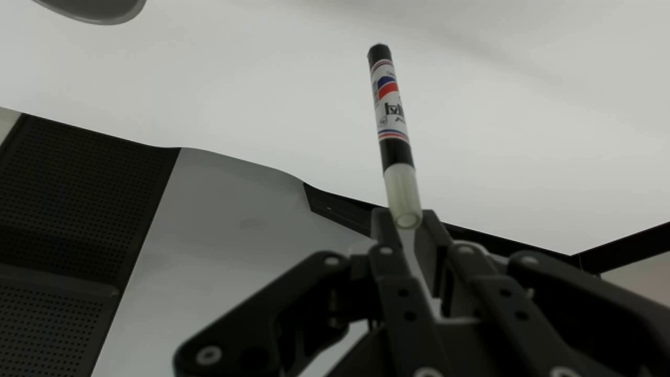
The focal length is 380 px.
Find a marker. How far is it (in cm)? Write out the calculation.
Location: (391, 127)
Edge pixels: (378, 139), (407, 134)
Size in pixels = sqrt((407 - 378)^2 + (139 - 134)^2) = 29 px
True size ≈ 1.4 cm
Distance = focal length * true size / size in pixels = 380 * 1.4 / 29 = 18.3 cm
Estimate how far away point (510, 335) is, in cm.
8.2
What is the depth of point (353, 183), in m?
0.58
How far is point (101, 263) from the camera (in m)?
0.74
